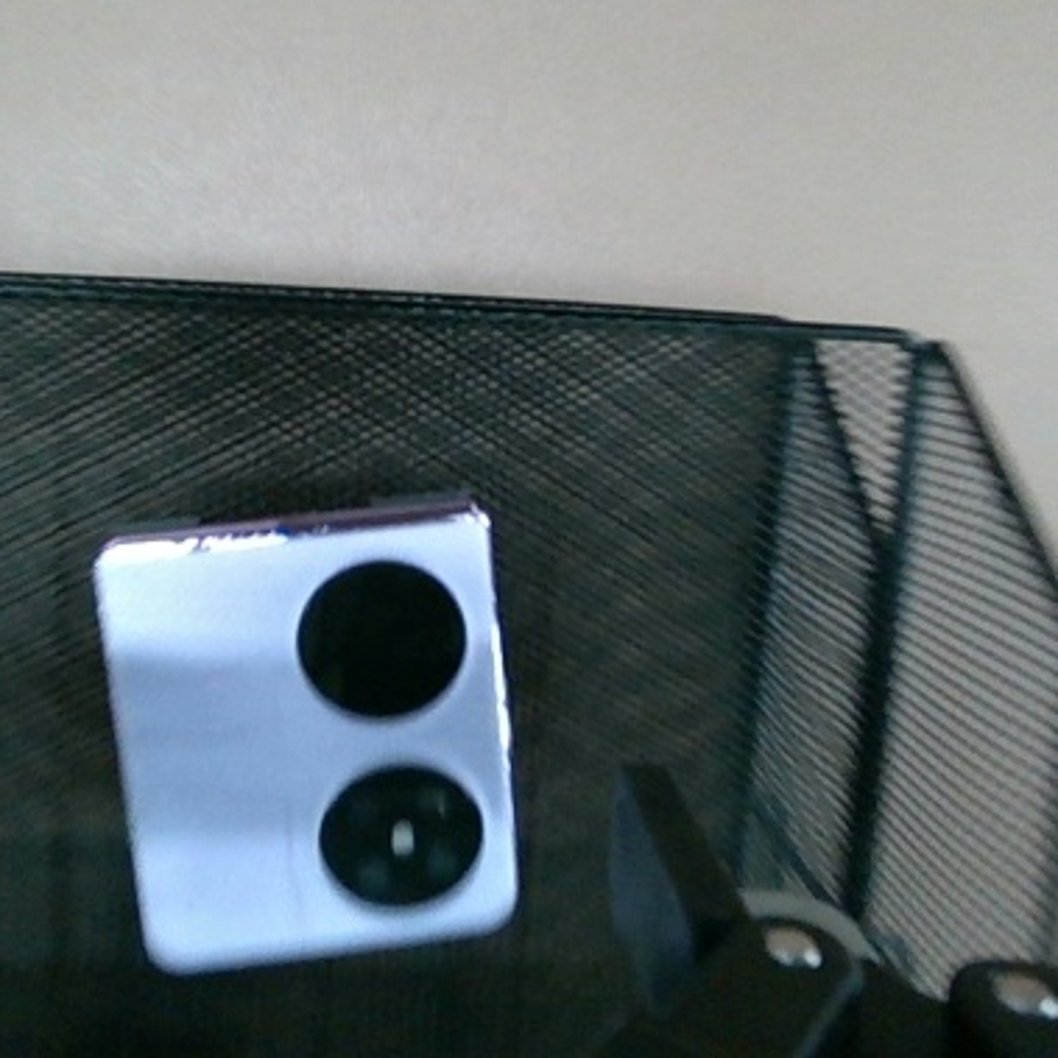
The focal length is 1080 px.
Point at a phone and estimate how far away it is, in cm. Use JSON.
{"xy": [305, 732], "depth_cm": 20.5}
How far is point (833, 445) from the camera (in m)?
0.262
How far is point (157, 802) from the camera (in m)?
0.204
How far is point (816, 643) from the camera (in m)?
0.265
